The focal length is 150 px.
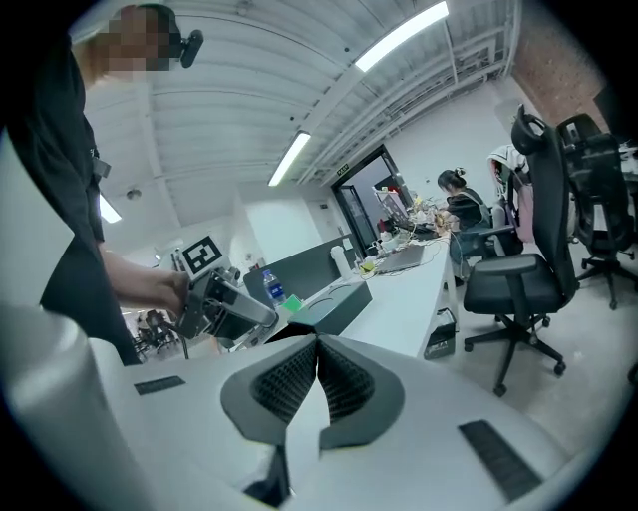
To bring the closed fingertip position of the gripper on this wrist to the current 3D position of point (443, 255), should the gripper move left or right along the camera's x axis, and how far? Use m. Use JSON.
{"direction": "right", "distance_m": 0.534}

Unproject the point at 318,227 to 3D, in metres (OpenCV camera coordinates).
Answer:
(-0.010, -0.764, 3.631)

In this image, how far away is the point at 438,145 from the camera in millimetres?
2097

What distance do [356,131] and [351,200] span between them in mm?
2072

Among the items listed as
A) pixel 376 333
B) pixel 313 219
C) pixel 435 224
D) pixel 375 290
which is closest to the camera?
pixel 376 333

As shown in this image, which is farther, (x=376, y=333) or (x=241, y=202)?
(x=241, y=202)

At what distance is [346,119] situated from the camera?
2.067m

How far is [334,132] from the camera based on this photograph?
2.318 m

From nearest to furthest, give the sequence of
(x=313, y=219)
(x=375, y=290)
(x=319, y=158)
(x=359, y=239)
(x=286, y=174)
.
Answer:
1. (x=375, y=290)
2. (x=319, y=158)
3. (x=286, y=174)
4. (x=313, y=219)
5. (x=359, y=239)

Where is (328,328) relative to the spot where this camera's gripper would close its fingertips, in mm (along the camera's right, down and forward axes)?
(30, 116, 235)

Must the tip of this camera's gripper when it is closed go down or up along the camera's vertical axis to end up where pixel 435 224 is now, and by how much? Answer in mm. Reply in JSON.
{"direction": "up", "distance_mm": 289}

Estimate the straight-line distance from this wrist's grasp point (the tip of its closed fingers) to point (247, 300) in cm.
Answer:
12.6

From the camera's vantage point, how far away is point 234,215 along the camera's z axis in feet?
10.078

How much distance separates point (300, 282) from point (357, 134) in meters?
3.407

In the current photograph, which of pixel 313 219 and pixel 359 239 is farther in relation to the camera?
pixel 359 239

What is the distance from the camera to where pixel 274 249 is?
9.256 ft

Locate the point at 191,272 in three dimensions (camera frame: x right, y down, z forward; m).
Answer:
(-0.178, 0.021, 0.174)

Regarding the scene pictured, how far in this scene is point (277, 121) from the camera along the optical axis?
1674 millimetres

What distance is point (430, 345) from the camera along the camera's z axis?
0.744 metres

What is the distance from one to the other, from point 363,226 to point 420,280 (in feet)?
13.042

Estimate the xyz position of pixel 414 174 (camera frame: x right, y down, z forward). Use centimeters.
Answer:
(206.0, -182.0, 269.0)

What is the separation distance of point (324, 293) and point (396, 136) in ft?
12.766

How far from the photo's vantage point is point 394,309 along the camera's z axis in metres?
0.360

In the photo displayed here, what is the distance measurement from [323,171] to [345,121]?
1497 millimetres

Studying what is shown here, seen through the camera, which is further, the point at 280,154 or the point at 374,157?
the point at 374,157

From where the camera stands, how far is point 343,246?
0.995 m

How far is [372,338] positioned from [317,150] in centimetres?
337.8
